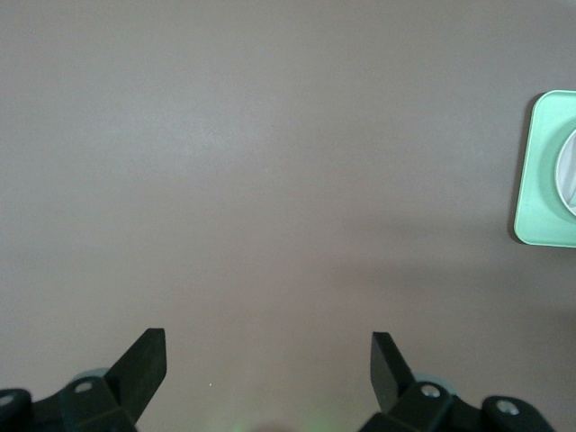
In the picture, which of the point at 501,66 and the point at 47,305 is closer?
the point at 501,66

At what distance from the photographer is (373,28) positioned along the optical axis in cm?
58.7

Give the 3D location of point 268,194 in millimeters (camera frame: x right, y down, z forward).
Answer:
(-40, -45, 627)

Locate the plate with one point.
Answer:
(569,171)

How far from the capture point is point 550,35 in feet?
1.91

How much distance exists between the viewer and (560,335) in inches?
25.35

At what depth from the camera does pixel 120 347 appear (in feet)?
2.20

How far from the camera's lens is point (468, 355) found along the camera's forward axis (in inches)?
25.68

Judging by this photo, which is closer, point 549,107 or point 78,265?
point 549,107

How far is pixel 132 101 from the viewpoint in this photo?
0.61 metres

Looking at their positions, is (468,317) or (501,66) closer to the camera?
(501,66)

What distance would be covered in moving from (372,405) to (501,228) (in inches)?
16.19

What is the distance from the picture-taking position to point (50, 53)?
60.5 centimetres

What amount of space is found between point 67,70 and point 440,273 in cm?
75.8

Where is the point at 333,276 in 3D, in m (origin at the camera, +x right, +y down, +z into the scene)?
(0.078, 0.104, 0.642)

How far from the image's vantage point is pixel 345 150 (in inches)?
24.17

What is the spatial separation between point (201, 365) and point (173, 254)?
224 mm

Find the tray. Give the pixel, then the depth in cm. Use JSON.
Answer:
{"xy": [541, 181], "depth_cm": 60.6}

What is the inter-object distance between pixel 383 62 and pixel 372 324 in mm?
468
